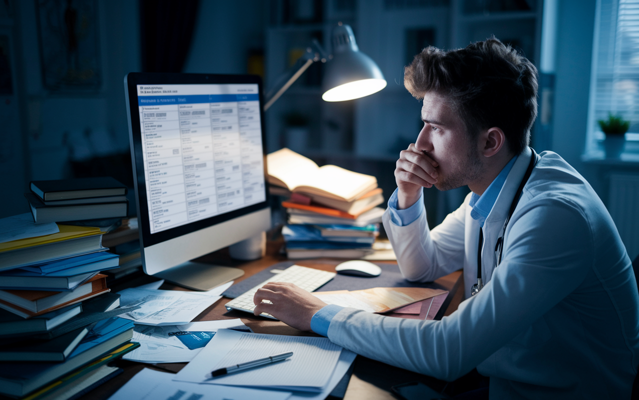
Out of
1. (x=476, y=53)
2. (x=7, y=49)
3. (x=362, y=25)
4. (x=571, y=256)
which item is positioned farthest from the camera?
(x=362, y=25)

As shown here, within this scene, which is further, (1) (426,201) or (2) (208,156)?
(1) (426,201)

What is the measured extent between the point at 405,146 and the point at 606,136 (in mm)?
1192

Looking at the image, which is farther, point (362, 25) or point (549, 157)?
point (362, 25)

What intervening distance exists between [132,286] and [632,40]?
9.91 ft

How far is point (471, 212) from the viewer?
3.74ft

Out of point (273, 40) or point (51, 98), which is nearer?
point (51, 98)

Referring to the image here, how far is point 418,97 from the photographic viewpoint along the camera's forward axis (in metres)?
1.17

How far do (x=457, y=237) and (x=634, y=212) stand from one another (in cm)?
186

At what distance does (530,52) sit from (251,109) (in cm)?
199

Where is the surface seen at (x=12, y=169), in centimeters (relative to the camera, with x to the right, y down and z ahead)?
(-176, -18, 254)

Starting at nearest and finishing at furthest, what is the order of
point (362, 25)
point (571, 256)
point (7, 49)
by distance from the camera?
point (571, 256) < point (7, 49) < point (362, 25)

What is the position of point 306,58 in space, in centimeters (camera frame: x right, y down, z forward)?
(-5, -49, 154)

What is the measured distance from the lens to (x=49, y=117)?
9.01 ft

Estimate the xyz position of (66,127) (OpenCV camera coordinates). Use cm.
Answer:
(-162, -47, 286)

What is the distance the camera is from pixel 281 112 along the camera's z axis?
368 centimetres

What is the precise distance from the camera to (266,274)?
1274 millimetres

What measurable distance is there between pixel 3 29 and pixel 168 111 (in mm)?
2042

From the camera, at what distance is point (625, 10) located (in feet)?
8.65

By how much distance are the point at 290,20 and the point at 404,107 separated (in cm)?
110

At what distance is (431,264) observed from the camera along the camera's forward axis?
1276 millimetres

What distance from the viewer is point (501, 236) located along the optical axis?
98 cm

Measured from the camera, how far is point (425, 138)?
3.78 ft
